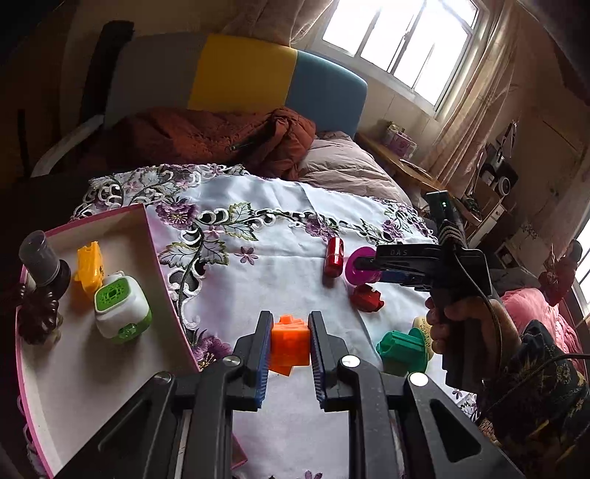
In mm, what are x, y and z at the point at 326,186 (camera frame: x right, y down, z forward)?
(105, -203, 619)

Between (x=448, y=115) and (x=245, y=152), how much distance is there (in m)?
1.645

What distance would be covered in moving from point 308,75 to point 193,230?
859mm

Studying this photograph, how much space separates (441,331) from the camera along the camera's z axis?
0.183m

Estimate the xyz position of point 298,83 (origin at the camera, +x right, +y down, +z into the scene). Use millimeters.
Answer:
(35, -714, 727)

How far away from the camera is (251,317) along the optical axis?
0.753 ft

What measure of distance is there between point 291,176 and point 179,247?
18.17 inches

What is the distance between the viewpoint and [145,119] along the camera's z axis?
526mm

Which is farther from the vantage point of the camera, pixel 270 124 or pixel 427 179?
pixel 427 179

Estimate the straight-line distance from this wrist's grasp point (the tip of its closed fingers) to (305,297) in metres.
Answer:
0.147

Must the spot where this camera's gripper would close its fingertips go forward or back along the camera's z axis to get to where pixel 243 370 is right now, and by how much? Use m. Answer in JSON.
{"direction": "back", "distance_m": 0.059}

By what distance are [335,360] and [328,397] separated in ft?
0.056

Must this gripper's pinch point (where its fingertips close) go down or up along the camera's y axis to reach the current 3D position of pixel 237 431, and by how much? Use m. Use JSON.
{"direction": "down", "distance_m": 0.113}

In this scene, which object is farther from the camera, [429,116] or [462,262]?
[429,116]

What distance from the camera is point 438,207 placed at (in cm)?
20.9

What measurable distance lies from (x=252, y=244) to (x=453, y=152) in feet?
5.646

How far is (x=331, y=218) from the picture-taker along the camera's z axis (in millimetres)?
418

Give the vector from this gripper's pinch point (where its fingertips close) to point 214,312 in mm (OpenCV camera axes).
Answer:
(-78, 22, 90)

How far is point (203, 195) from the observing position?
33.9cm

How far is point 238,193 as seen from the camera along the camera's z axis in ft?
1.223

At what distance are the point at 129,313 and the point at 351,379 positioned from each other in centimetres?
16.1

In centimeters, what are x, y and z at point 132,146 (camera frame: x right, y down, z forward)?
(-44.9, -31.7, 47.4)

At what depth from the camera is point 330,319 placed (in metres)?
0.265

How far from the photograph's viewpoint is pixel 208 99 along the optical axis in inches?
26.41

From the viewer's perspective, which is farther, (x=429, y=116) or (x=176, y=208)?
(x=429, y=116)

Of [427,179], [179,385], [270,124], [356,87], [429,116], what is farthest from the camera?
[429,116]

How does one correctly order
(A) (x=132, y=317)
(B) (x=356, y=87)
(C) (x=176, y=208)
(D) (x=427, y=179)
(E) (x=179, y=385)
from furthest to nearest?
(D) (x=427, y=179)
(B) (x=356, y=87)
(C) (x=176, y=208)
(A) (x=132, y=317)
(E) (x=179, y=385)
